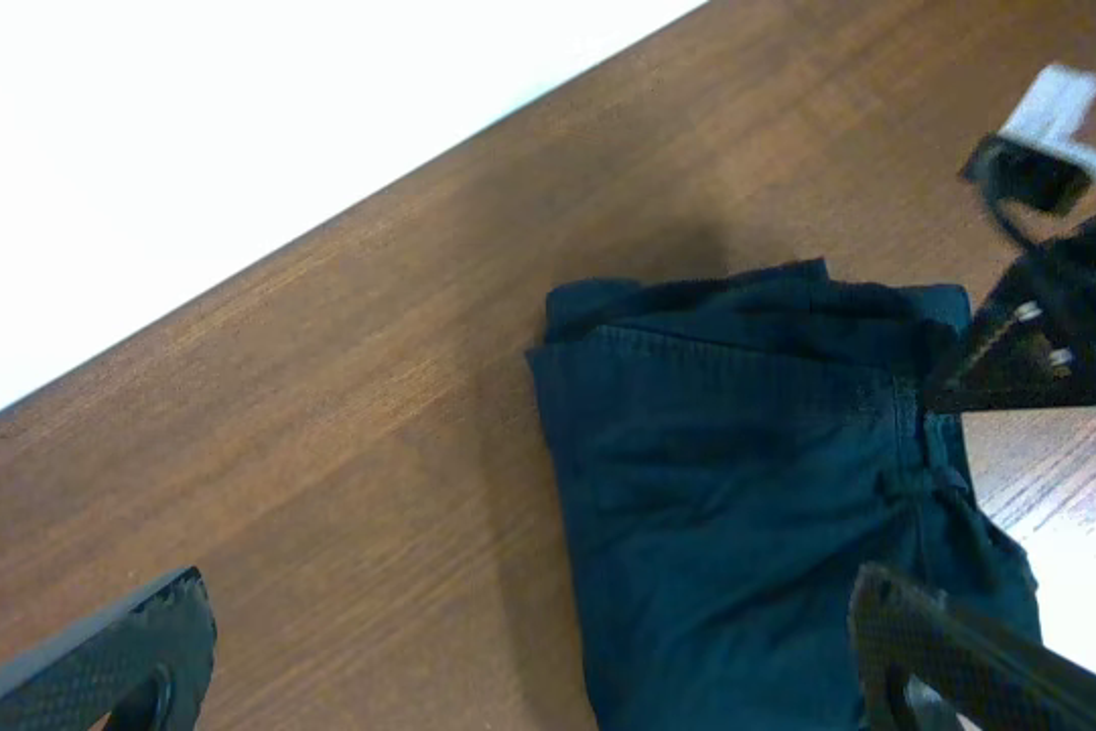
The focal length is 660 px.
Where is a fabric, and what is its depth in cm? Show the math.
Location: (762, 470)
Edge pixels: (567, 532), (965, 460)
Size in pixels = √((965 − 567)² + (532 − 460)²) = 404 px
Real size ≈ 20.9 cm
Depth = focal length × real size / size in pixels = 660 × 20.9 / 404 = 34.1 cm
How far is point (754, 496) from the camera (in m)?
0.327
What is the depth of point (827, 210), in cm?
45.4
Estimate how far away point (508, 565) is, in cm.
38.4
